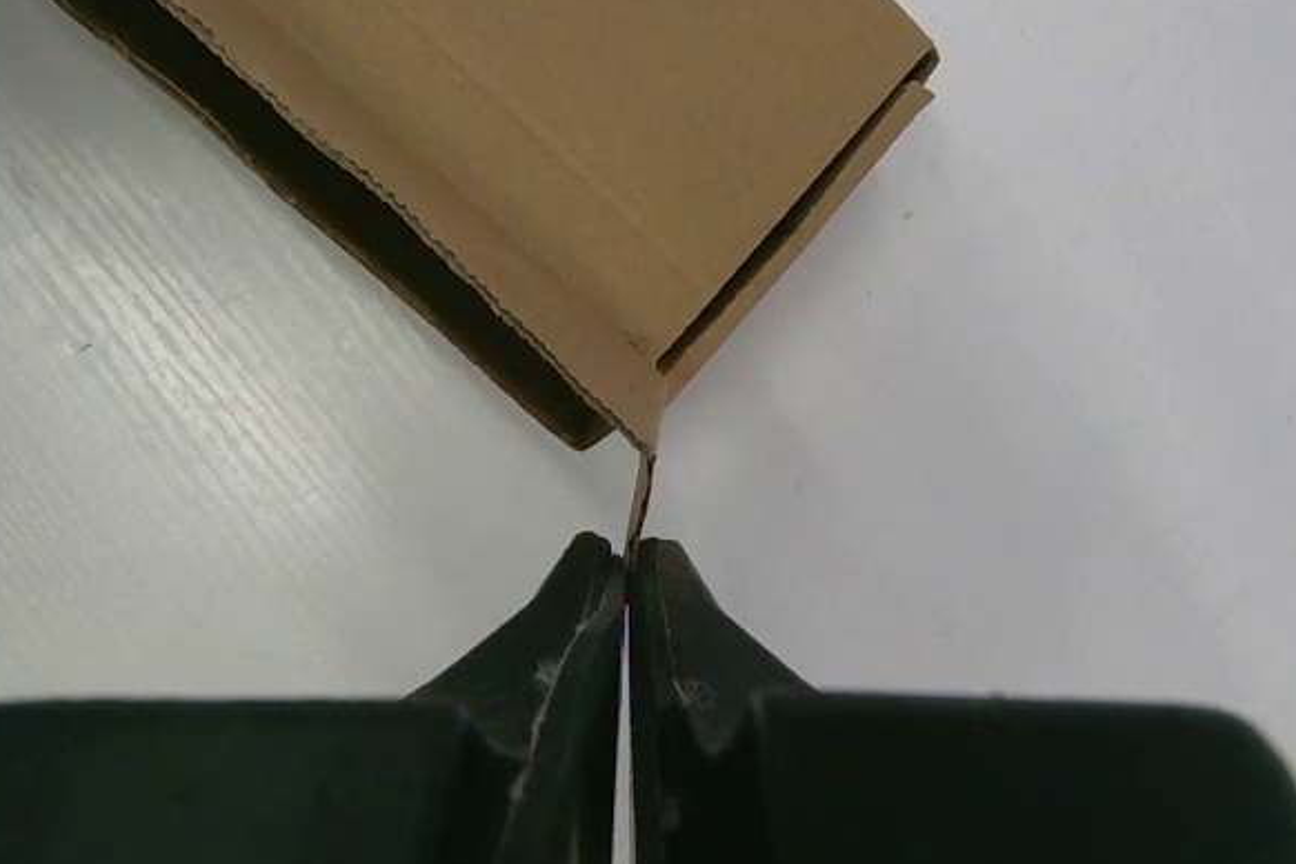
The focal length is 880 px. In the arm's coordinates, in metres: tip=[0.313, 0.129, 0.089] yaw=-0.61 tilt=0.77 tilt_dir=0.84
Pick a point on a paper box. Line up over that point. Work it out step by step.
Paper box: at (536, 118)
Spot straight below the gripper: (594, 484)
Error right in the image ≈ -0.015 m
Error up in the image ≈ 0.082 m
Image right, in the arm's axes = (cos(yaw), sin(yaw)) = (cos(-0.61), sin(-0.61)) = (0.820, -0.573)
Image up, in the arm's axes = (-sin(yaw), cos(yaw)) = (0.573, 0.820)
Move = error right × image right + error up × image up = -0.015 × (0.820, -0.573) + 0.082 × (0.573, 0.820) = (0.035, 0.076) m
Goal = tip + move = (0.313, 0.129) + (0.035, 0.076) = (0.348, 0.205) m
Length of the move = √(0.035² + 0.076²) = 0.084 m
Lined up before the move (within 0.02 m)? 0.084 ≥ 0.02, so no
